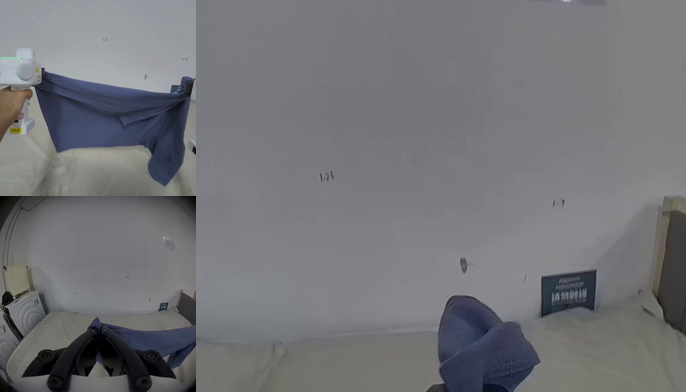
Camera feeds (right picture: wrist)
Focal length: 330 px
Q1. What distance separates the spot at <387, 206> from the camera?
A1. 86.7 centimetres

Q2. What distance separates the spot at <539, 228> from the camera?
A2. 87.9 centimetres

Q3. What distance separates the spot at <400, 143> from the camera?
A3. 83.9 centimetres

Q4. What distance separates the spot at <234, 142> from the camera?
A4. 83.2 centimetres

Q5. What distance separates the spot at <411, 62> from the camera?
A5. 80.4 centimetres

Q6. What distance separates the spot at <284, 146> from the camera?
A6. 83.7 centimetres

